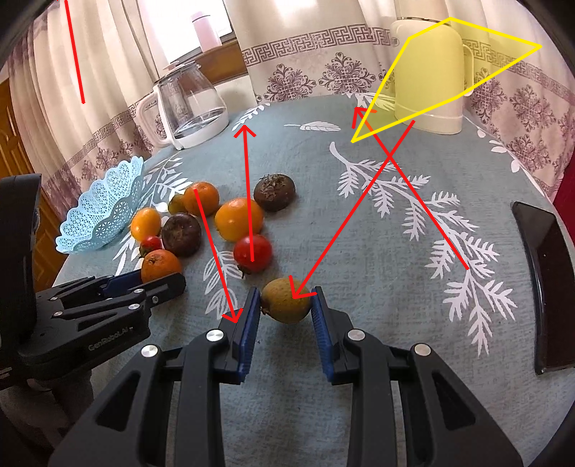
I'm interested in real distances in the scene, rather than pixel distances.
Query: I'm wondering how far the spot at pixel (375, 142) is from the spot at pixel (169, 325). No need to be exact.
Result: 302 mm
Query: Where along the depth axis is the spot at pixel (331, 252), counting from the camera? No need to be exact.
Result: 161 mm
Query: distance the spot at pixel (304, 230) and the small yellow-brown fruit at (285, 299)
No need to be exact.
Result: 82 mm
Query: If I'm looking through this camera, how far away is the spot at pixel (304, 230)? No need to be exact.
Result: 183 mm
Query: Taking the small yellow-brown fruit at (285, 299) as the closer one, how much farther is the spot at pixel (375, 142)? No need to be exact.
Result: 139 mm
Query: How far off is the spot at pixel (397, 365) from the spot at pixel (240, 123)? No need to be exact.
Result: 498 mm
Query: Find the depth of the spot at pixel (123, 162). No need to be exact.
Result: 326 mm
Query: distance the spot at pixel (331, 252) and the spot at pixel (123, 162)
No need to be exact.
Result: 415 mm
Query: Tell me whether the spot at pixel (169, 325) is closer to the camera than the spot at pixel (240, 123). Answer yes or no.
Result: yes
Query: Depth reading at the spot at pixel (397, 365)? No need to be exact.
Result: 61 mm
